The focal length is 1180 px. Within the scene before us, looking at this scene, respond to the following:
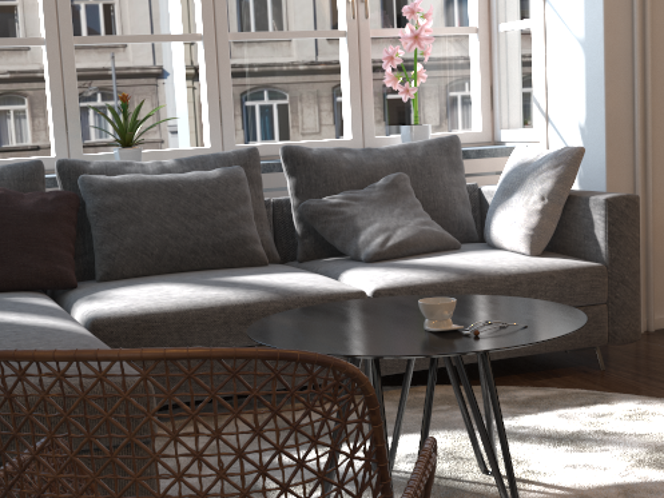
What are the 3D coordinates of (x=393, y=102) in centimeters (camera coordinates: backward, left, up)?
(-5442, -281, 671)

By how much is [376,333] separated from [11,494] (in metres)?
1.37

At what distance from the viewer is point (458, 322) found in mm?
2912

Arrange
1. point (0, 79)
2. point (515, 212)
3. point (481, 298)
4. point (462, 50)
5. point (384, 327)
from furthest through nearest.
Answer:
1. point (0, 79)
2. point (462, 50)
3. point (515, 212)
4. point (481, 298)
5. point (384, 327)

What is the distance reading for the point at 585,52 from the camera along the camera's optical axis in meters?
5.07

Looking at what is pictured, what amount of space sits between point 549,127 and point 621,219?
112 cm

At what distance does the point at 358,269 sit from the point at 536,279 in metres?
0.65

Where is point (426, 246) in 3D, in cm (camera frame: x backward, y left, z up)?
(-458, -37, 1)

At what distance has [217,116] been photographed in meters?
5.33

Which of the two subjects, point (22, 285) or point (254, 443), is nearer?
point (254, 443)

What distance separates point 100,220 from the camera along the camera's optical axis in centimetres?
437

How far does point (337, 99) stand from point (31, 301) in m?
51.2

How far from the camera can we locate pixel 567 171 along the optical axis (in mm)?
4482

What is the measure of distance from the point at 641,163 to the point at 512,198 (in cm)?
74

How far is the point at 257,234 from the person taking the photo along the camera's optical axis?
456 centimetres

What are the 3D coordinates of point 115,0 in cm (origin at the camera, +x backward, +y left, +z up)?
(-5717, 1038, 1190)

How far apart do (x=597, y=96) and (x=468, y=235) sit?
80cm

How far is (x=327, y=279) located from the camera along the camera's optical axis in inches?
164

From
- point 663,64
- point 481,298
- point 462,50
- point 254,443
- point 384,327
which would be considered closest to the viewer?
point 384,327

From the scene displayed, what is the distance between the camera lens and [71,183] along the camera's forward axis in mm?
4530

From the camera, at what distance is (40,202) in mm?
4344

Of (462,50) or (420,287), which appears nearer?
(420,287)

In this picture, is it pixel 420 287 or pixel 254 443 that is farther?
pixel 420 287
